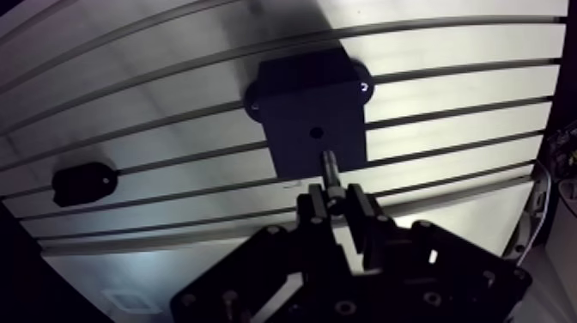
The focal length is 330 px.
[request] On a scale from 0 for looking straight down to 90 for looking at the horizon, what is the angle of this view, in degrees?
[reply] 39
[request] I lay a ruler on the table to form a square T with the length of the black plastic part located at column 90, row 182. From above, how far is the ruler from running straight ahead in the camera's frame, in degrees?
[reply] 8
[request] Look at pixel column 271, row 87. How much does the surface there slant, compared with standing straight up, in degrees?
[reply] 0
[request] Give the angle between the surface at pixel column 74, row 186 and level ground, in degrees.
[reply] 32
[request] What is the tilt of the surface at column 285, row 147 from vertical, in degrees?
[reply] 88
